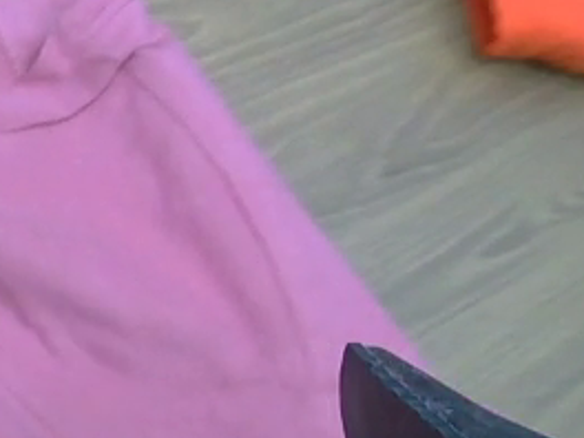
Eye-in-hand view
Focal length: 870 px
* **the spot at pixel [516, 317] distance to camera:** 44.6 centimetres
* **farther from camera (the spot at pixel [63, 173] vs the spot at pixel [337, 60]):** The spot at pixel [337, 60]
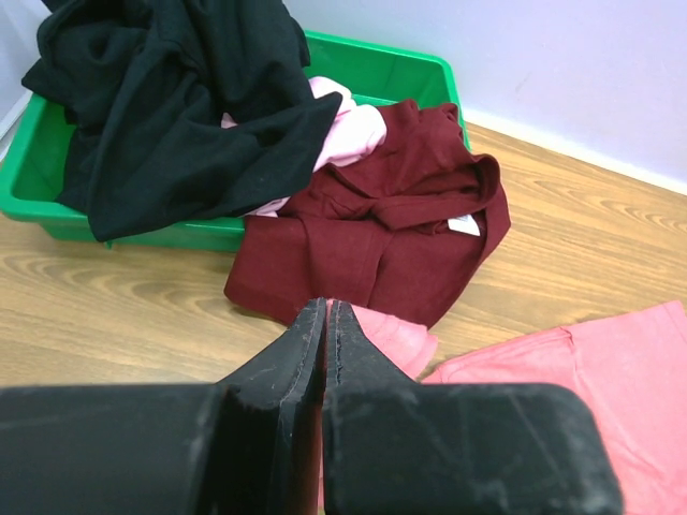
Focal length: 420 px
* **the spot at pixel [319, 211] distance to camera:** 32.7 centimetres
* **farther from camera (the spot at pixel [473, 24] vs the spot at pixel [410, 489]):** The spot at pixel [473, 24]
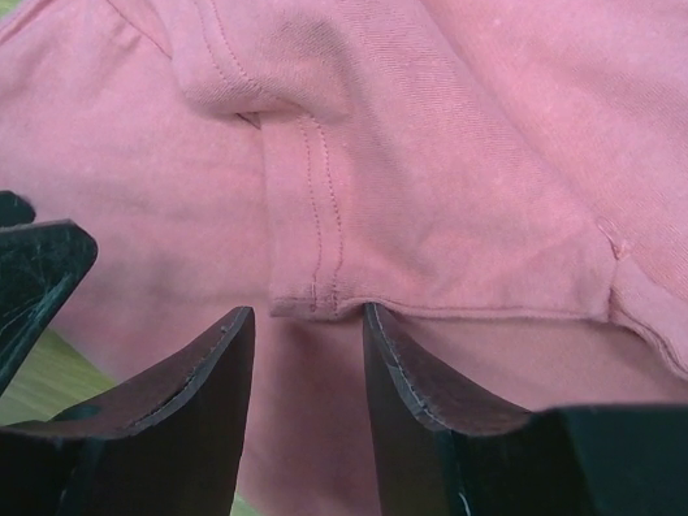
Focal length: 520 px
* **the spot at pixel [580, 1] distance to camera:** 15.3 centimetres
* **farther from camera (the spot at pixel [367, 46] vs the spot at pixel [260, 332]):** The spot at pixel [260, 332]
